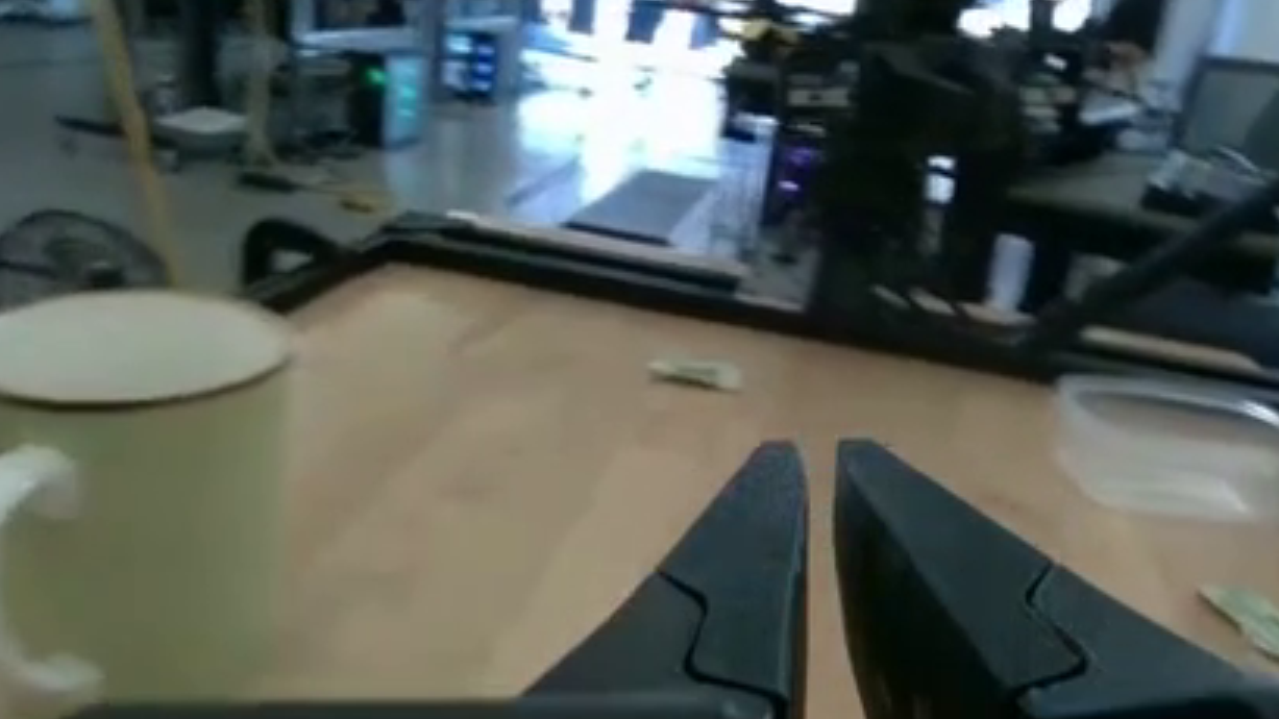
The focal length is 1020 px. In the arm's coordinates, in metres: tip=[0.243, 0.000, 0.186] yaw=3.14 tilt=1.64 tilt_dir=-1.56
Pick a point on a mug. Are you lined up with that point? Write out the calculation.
Mug: at (117, 420)
Going straight down, the gripper lands: below the picture
Error right in the picture ≈ -0.169 m
Error up in the picture ≈ 0.166 m
Picture right, in the arm's axes = (cos(yaw), sin(yaw)) = (cos(3.14), sin(3.14)) = (-1.000, 0.002)
Picture up, in the arm's axes = (-sin(yaw), cos(yaw)) = (-0.002, -1.000)
Move = error right × picture right + error up × picture up = -0.169 × (-1.000, 0.002) + 0.166 × (-0.002, -1.000) = (0.169, -0.166) m
Goal = tip + move = (0.243, 0.000) + (0.169, -0.166) = (0.412, -0.166) m
Distance to move = √(0.169² + (-0.166)²) = 0.237 m
Lined up (within 0.02 m)? 0.237 ≥ 0.02, so no
